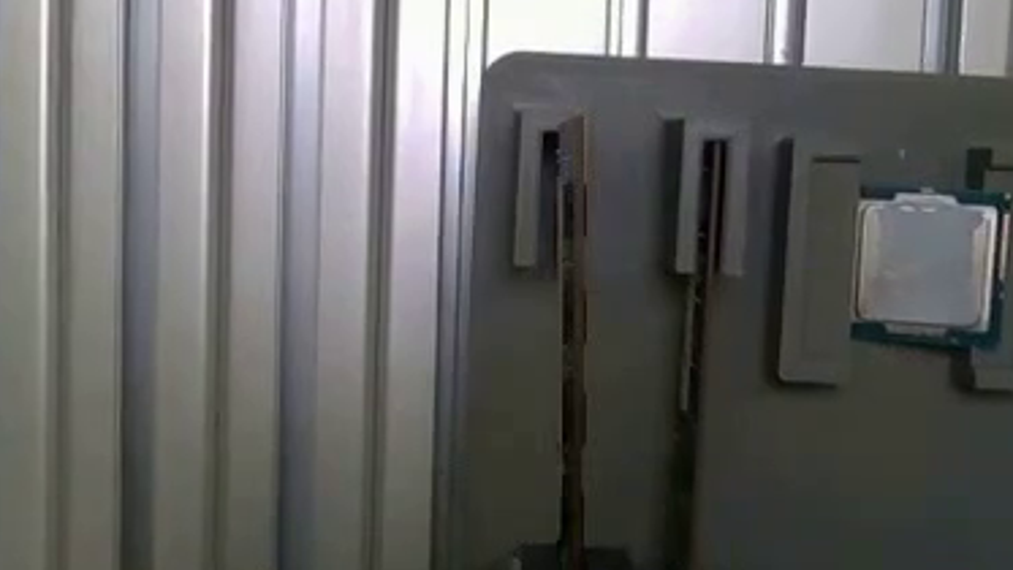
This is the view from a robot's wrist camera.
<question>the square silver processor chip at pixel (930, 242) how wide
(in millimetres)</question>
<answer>Around 32 mm across.</answer>
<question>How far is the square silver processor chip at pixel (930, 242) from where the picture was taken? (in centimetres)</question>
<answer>It's 25.0 cm away.</answer>
